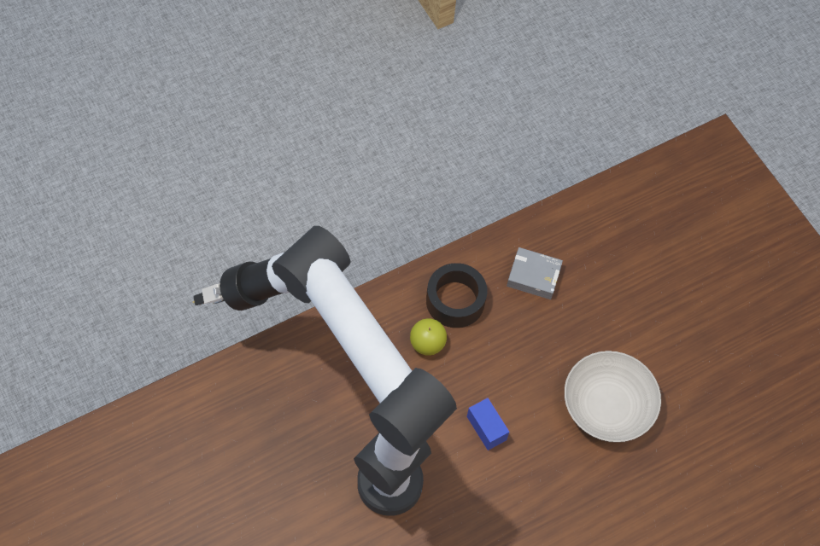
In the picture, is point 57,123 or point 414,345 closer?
point 414,345

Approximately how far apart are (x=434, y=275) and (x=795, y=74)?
6.135 ft

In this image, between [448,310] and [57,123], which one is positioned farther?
[57,123]

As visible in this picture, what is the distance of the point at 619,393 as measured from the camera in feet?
7.396

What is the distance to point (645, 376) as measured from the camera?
2.240 m

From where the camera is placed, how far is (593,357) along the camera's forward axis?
7.368ft

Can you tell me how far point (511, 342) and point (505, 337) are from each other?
0.047 feet

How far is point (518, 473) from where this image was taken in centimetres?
218.5

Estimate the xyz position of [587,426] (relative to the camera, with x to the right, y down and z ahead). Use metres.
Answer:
(0.306, 0.266, 2.206)

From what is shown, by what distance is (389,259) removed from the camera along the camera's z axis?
3.381 m

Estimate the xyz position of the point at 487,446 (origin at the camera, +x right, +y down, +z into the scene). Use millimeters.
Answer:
(132, 298, 2192)

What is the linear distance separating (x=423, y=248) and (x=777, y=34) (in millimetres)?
1284

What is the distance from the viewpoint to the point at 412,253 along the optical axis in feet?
11.128

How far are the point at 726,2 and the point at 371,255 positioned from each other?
136.7 cm

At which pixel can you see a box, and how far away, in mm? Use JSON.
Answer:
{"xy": [534, 273], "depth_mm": 2327}

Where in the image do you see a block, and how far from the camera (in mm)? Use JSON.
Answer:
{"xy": [488, 424], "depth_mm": 2176}

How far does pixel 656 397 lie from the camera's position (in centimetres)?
221.8

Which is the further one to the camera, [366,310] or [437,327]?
[437,327]

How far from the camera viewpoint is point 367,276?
3.355 m
